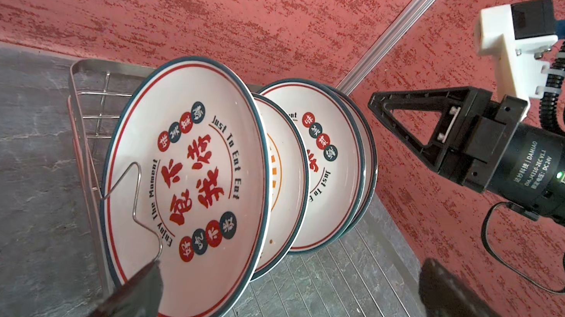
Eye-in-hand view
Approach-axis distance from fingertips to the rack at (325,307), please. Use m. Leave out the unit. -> 0.157
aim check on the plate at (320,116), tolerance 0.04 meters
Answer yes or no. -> no
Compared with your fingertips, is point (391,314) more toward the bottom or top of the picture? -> bottom
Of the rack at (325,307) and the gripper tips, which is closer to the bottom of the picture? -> the rack at (325,307)
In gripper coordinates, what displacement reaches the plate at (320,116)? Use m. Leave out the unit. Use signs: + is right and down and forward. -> (0.039, 0.039, 0.217)
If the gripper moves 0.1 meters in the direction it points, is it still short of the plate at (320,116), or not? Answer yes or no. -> yes
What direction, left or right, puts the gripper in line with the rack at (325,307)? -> right
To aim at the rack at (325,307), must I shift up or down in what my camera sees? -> down
